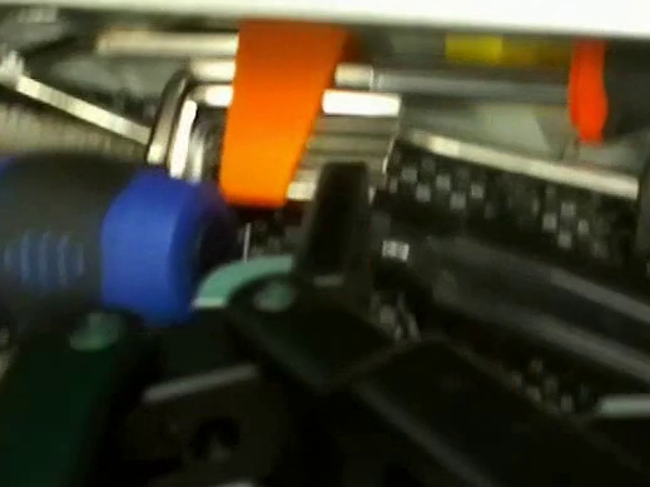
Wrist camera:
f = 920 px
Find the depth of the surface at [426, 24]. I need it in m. The depth of the surface at [426, 24] is 0.242 m.
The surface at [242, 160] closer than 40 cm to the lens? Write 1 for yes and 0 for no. 1
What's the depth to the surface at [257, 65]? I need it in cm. The surface at [257, 65] has a depth from the camera of 27.0 cm.
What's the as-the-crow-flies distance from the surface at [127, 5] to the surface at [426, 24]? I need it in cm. The segment joining the surface at [127, 5] and the surface at [426, 24] has a length of 8.9 cm.
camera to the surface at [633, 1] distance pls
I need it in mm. The camera sees the surface at [633, 1] at a depth of 216 mm.
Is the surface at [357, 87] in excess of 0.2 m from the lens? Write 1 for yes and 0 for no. 1
